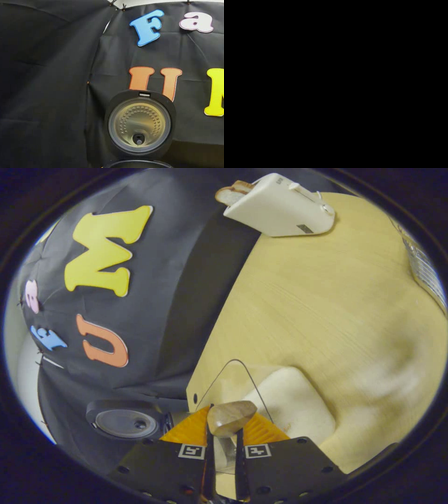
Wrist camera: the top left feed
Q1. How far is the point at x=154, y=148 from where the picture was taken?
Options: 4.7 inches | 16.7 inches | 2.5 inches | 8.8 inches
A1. 16.7 inches

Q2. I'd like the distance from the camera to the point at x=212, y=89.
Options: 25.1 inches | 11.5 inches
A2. 25.1 inches

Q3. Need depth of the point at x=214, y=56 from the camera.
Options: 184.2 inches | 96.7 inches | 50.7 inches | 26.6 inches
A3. 26.6 inches

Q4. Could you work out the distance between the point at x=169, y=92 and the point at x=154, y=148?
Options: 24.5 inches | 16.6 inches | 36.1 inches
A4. 16.6 inches

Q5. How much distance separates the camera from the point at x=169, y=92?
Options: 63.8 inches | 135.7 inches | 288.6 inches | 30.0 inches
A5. 30.0 inches

